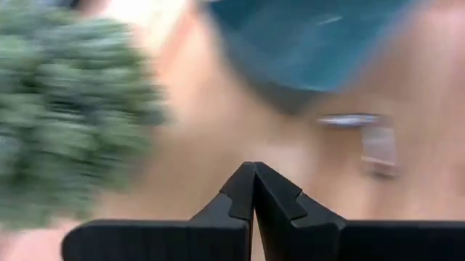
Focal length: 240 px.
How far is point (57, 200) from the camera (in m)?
0.131
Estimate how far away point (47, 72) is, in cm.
12.0
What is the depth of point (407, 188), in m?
0.217
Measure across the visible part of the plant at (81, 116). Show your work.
Real span ≈ 12.0 cm
Edges: (81, 20), (81, 217)
Apparent span = 217 − 20 = 197 px
